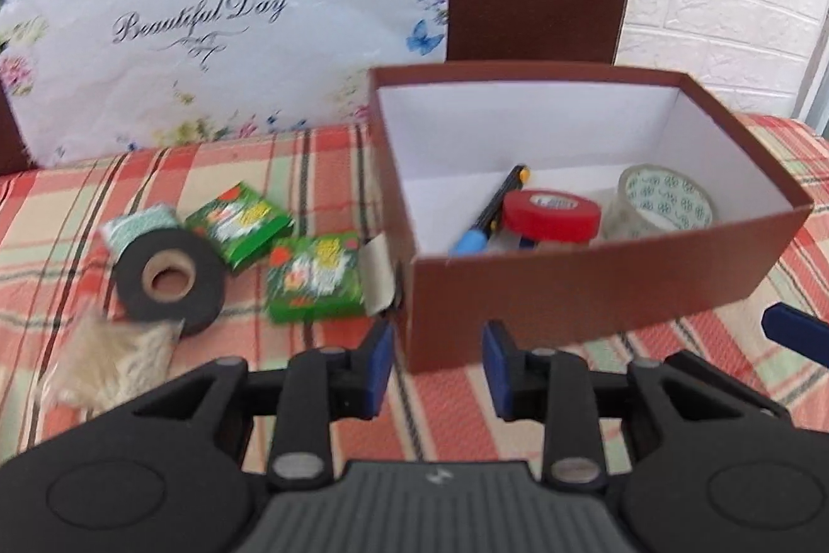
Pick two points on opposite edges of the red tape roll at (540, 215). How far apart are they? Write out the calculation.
Actual size ≈ 6.9 cm
Edges: (502, 214), (600, 218)
Size in the image = √((600 − 502)² + (218 − 214)²) = 98 px
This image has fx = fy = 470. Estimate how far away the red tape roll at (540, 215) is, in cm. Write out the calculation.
Distance = focal length × actual size / size in the image = 470 × 6.9 / 98 = 33.1 cm
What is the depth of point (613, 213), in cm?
34.3
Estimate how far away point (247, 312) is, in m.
0.28
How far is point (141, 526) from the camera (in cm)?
4.3
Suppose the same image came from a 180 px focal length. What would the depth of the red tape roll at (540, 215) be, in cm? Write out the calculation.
Distance = focal length × actual size / size in the image = 180 × 6.9 / 98 = 12.7 cm
